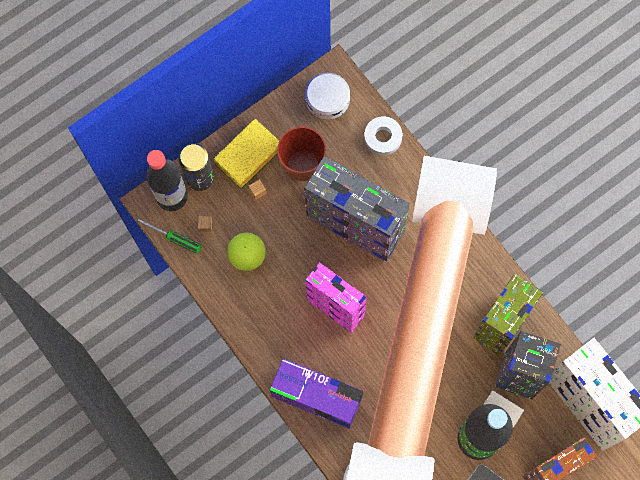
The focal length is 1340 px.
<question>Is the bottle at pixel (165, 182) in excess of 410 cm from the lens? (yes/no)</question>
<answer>no</answer>
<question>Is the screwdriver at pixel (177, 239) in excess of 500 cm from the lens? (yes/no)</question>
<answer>no</answer>
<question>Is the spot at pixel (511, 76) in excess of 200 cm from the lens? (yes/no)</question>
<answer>yes</answer>
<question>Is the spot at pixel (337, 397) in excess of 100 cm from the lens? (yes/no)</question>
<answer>yes</answer>
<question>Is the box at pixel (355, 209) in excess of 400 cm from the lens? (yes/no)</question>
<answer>no</answer>
